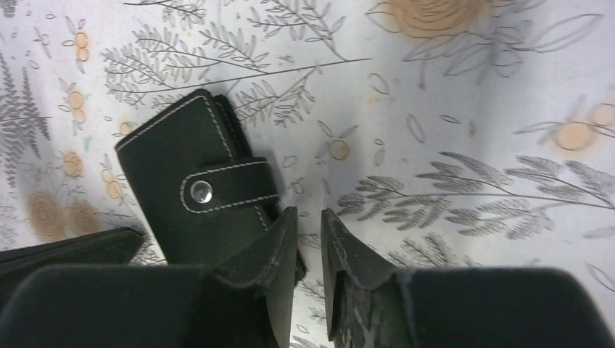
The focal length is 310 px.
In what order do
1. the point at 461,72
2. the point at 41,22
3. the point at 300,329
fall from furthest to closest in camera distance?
the point at 41,22 → the point at 300,329 → the point at 461,72

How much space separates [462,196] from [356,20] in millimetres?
87

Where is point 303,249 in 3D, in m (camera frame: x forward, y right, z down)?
(0.162, -0.004, 0.037)

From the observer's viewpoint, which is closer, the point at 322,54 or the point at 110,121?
the point at 322,54

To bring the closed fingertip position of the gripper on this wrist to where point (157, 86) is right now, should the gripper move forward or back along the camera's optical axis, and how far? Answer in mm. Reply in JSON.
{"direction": "forward", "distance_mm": 24}

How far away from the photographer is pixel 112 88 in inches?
7.25

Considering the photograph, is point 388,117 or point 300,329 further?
point 300,329

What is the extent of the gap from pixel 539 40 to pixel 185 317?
0.461 feet

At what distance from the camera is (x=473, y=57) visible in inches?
4.73

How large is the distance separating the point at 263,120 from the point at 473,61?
3.73 inches

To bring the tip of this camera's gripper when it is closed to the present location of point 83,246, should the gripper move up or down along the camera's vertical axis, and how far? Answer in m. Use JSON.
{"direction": "down", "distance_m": 0.020}

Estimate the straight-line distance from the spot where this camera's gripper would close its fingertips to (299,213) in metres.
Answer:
0.011

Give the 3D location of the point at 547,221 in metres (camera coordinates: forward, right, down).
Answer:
(0.122, 0.093, 0.017)

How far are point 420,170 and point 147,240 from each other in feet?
0.558

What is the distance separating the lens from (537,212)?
0.404ft

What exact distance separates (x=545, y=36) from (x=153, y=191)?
19.0cm

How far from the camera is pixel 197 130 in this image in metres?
0.150

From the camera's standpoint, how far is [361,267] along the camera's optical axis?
79 mm

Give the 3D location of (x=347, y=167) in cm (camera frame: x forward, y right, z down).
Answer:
(14.6, 1.7, -0.5)

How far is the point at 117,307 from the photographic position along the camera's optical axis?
0.102 feet

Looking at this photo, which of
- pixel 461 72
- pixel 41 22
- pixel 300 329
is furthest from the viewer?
pixel 41 22

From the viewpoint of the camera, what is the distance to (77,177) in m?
0.210

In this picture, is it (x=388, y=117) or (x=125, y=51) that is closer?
(x=388, y=117)

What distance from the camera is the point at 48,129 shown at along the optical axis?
8.30 inches

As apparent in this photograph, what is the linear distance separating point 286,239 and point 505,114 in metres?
0.096

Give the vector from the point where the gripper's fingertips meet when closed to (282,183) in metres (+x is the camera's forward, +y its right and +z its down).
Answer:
(0.009, -0.013, -0.015)

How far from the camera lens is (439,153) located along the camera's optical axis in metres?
0.131
